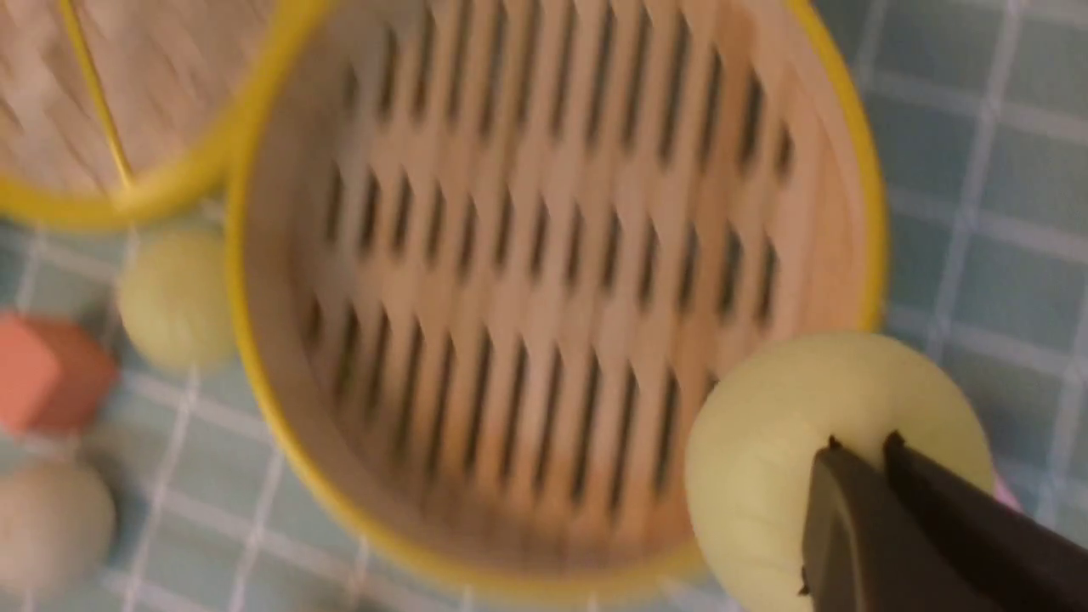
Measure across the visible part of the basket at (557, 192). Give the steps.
Physical size ≈ 21.5 cm
Edge pixels: (234, 302), (881, 302)
Size in the image = 881 − 234 = 647 px
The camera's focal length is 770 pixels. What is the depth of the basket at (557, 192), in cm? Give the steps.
Distance from the camera = focal length × physical size / size in the image = 770 × 21.5 / 647 = 25.6 cm
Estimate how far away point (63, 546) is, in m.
0.312
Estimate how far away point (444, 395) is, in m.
0.290
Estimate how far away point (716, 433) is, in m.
0.125
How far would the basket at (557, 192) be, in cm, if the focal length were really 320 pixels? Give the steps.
Distance from the camera = focal length × physical size / size in the image = 320 × 21.5 / 647 = 10.6 cm
